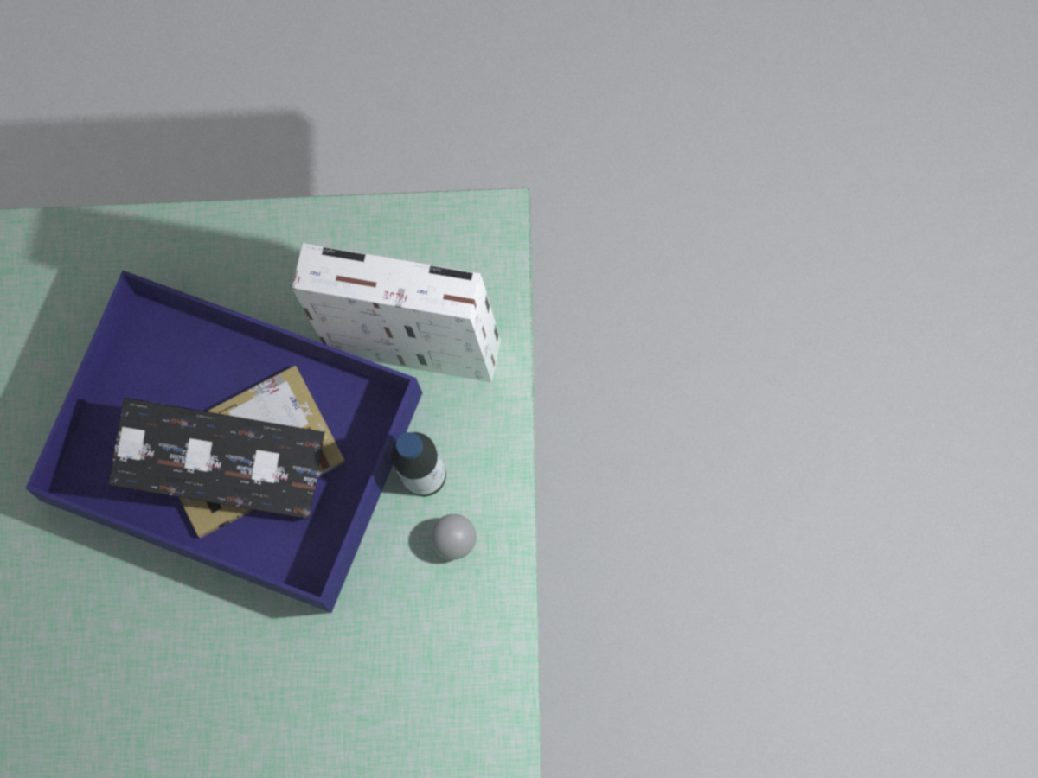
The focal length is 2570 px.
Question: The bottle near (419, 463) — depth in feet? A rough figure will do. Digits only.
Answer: 10

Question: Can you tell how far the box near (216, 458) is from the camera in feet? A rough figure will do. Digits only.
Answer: 10

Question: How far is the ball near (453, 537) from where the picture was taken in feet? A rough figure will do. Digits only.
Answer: 10

